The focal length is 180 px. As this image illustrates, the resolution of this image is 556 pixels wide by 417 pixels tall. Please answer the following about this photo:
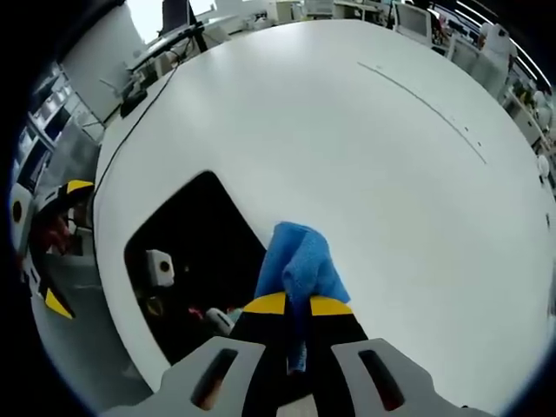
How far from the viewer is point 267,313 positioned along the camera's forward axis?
0.260 feet

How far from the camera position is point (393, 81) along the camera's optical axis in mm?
221

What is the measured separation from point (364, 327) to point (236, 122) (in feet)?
0.828

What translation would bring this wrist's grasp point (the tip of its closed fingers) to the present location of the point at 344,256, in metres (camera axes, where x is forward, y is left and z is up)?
(0.010, -0.033, 0.020)

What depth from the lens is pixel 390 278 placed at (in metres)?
0.127

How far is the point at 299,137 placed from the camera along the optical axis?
18.3 cm

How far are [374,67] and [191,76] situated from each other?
398 millimetres

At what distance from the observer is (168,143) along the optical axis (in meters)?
0.208

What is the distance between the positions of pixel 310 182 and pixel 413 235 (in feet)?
0.349

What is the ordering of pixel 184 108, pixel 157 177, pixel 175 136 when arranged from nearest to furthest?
pixel 157 177 < pixel 175 136 < pixel 184 108

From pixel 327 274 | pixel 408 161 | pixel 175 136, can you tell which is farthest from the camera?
pixel 175 136

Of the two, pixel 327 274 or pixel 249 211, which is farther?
pixel 249 211

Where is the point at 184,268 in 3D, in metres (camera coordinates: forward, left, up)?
(0.142, 0.095, -0.051)

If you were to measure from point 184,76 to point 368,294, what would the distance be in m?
0.539

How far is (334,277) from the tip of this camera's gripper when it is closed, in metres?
0.028

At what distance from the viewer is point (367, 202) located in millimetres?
151

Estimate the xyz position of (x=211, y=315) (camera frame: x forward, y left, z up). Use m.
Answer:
(0.126, 0.065, -0.087)

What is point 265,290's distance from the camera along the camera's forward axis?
4.49 inches

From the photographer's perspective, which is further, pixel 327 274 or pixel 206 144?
pixel 206 144

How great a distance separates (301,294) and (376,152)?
15.5 cm

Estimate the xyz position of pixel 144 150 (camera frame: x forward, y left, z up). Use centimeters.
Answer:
(21.5, 23.1, 9.8)

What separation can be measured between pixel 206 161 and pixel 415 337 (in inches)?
10.87

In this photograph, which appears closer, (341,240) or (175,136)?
(341,240)

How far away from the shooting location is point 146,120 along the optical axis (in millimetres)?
255

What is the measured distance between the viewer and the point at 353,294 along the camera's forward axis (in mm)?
126

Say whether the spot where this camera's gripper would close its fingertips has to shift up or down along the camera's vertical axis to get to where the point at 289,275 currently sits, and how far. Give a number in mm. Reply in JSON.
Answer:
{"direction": "up", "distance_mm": 18}

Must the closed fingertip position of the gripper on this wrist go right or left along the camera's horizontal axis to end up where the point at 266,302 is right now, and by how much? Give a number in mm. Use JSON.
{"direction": "left", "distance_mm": 23}
